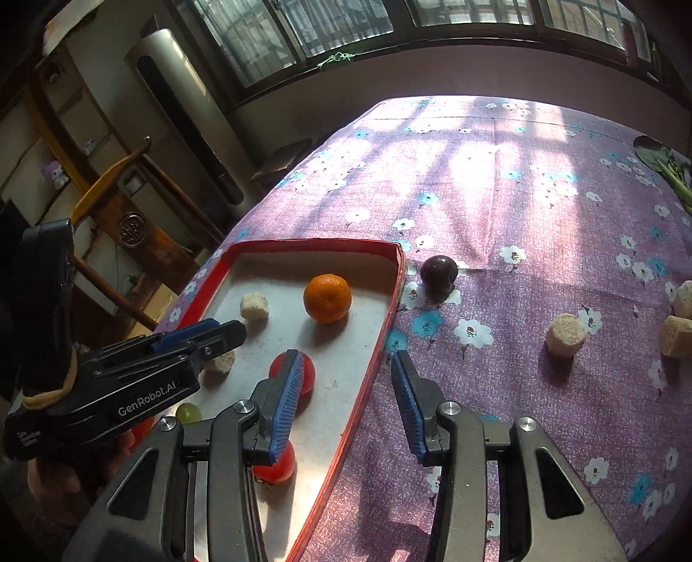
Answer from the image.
**Question:** Say the depth of the red-rimmed tray seen at (381, 336). [inches]
**Answer:** 6.0

**Question:** From the camera's viewpoint, is the green grape seen at (189, 412) closer in than point (549, 376)?
**Answer:** no

**Question:** What's the camera depth reading for the dark plum seen at (440, 272)? [inches]
**Answer:** 7.0

**Question:** Is point (260, 129) farther from the camera than point (176, 284)?
**Answer:** yes

**Question:** Please tell me the depth of point (438, 155) as seen from the camera. [inches]
**Answer:** 11.8

